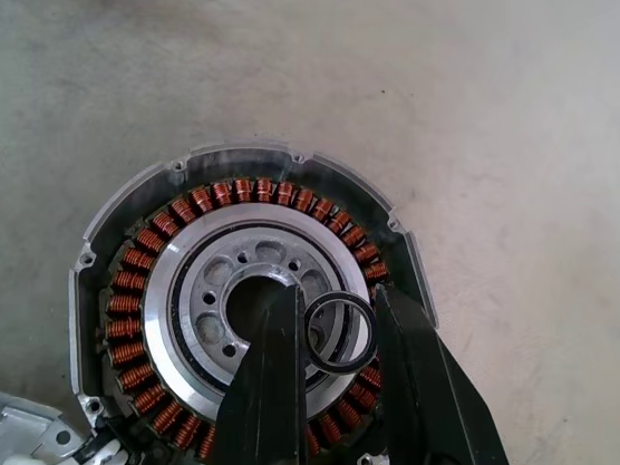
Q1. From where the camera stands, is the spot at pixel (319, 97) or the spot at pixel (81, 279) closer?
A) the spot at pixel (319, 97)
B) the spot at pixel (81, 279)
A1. B)

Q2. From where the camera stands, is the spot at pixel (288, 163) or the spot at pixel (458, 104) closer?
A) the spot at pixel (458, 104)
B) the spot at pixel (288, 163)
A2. B)

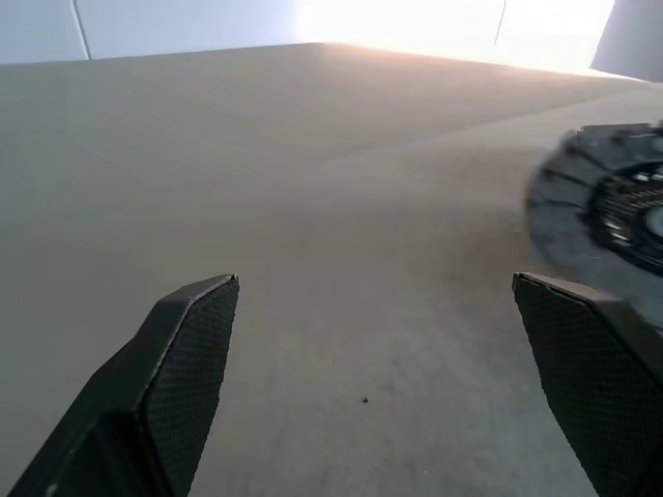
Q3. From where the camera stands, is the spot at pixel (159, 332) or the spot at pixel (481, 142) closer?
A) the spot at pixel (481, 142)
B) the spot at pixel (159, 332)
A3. B)

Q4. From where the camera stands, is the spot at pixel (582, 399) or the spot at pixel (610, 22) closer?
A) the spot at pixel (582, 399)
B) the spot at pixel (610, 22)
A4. A)

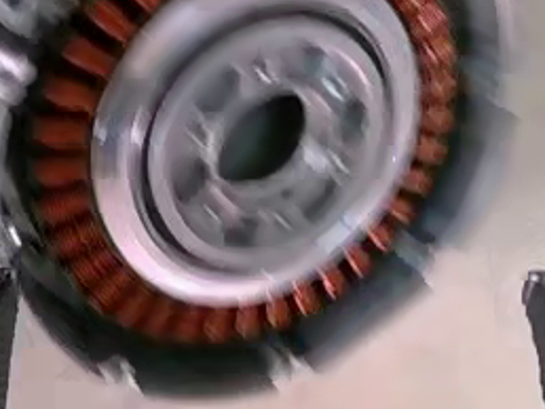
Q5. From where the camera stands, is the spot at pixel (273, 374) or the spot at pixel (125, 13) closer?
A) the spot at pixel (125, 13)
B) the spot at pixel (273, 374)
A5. A)

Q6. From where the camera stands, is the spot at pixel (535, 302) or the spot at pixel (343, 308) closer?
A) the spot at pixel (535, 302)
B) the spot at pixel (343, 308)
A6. A)

